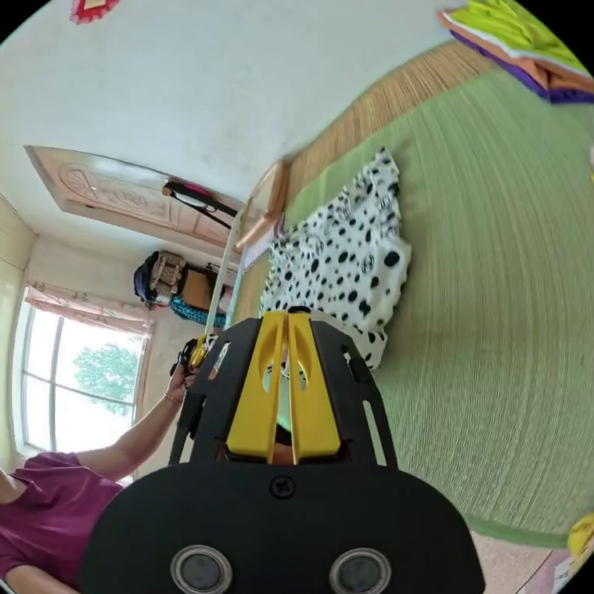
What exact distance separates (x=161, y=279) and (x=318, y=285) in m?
2.003

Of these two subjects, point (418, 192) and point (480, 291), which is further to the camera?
point (418, 192)

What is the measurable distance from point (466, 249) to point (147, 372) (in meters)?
3.243

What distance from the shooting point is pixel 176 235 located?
1815mm

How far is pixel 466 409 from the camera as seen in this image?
0.175 metres

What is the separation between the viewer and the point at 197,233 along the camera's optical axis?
180.9cm

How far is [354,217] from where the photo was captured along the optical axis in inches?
16.96

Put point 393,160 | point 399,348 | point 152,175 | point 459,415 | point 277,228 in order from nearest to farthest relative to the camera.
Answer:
point 459,415 → point 399,348 → point 393,160 → point 277,228 → point 152,175

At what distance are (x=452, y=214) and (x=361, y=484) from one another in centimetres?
34.2

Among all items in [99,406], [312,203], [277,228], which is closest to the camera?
[312,203]

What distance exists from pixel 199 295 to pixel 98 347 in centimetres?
175.6

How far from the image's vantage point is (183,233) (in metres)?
1.833

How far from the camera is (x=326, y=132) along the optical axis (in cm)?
65.7

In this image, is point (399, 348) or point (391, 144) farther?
point (391, 144)

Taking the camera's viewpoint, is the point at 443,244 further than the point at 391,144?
No

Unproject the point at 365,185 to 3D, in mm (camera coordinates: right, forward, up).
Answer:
(142, 410, 230)

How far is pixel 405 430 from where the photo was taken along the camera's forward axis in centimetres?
22.1

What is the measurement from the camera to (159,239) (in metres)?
1.748

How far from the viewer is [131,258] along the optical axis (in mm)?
2355

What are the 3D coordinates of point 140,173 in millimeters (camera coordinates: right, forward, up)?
(-900, 978, 755)

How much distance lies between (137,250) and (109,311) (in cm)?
88.4

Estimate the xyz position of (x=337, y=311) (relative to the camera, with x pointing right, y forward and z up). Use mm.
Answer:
(75, 400, -25)

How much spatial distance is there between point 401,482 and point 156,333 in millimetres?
3093
